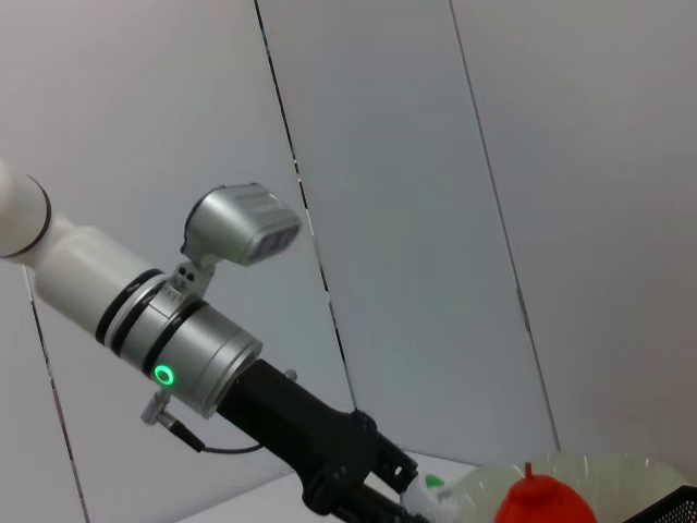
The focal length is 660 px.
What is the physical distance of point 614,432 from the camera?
636mm

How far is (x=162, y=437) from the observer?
0.91m

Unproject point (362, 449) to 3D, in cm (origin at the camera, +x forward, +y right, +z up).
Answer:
(43.5, 0.4, -12.2)

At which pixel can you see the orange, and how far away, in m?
(545,502), 0.532 m

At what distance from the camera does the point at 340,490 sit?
41.2 centimetres

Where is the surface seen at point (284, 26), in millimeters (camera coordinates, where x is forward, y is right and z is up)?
(978, -105, 349)

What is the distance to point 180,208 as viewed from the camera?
946mm

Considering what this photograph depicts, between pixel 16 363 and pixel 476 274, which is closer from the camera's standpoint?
pixel 476 274

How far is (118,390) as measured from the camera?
0.89m

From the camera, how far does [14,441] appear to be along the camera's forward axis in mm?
829

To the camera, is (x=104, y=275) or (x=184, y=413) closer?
(x=104, y=275)

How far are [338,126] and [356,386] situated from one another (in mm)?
401

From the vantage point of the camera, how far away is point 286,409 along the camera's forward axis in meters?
0.43

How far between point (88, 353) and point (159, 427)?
0.14 metres

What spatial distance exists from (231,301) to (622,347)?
560mm

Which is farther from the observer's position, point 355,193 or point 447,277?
point 355,193

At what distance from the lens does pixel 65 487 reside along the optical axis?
2.788 ft

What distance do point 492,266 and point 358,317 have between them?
30.7 centimetres
